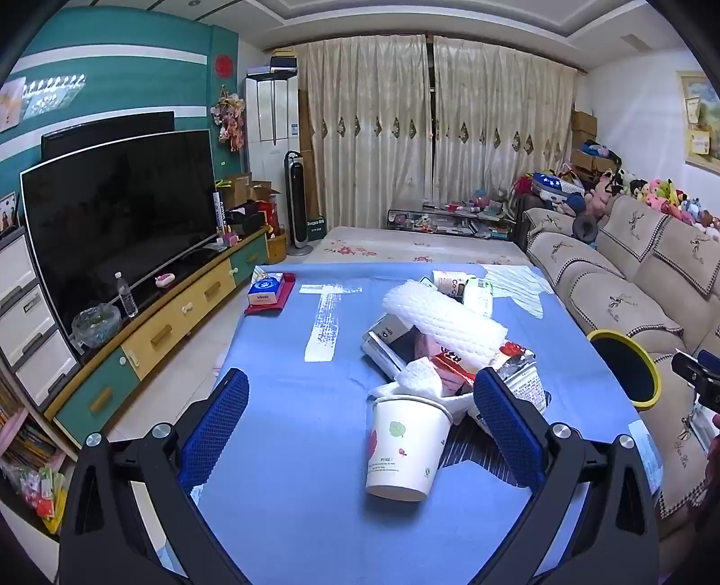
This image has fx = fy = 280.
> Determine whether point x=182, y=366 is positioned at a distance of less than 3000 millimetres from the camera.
Yes
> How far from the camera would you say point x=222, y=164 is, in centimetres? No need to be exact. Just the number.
210
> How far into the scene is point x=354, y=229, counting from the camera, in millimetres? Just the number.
2756
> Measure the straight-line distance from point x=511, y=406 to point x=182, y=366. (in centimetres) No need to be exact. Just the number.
166
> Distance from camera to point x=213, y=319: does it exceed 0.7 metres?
Yes
